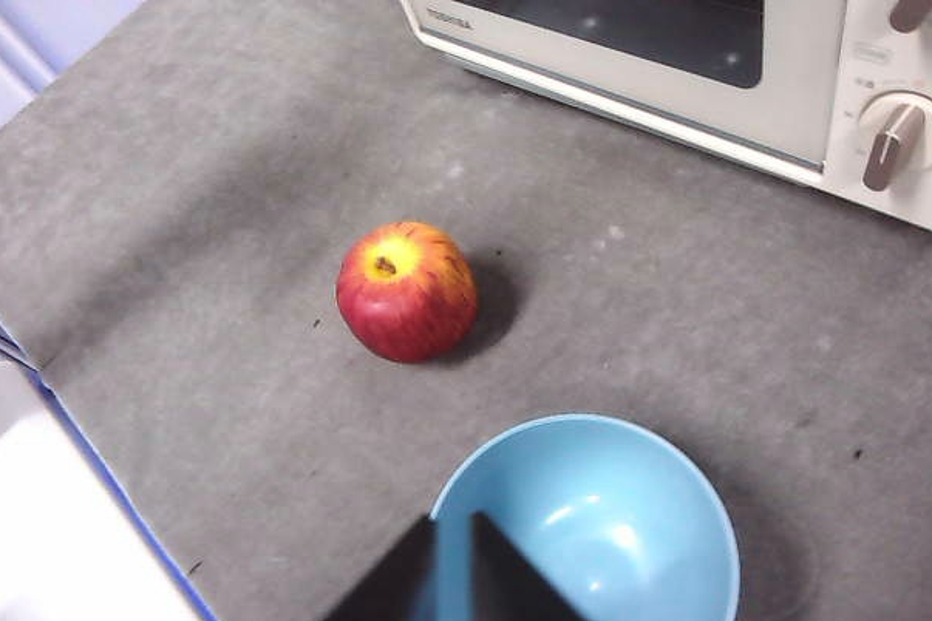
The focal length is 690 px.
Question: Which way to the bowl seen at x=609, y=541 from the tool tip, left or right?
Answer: Right

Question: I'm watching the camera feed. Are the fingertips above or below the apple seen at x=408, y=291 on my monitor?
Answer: Below

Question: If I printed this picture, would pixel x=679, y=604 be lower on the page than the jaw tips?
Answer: Yes

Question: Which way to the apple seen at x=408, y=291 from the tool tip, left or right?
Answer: Left

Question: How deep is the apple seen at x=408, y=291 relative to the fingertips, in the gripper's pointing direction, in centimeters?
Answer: Approximately 23.7 cm

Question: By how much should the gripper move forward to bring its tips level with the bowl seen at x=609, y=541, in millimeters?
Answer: Approximately 162 mm

